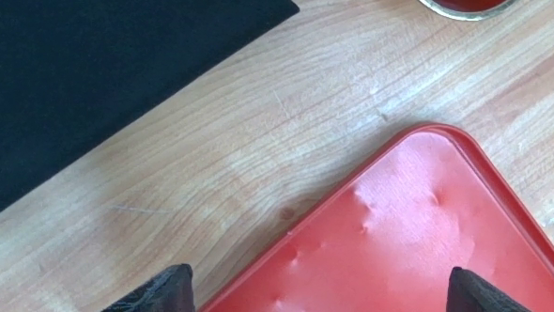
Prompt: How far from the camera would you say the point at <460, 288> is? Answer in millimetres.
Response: About 128mm

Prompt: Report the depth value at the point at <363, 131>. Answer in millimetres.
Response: About 237mm

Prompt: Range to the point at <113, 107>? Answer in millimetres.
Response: About 209mm

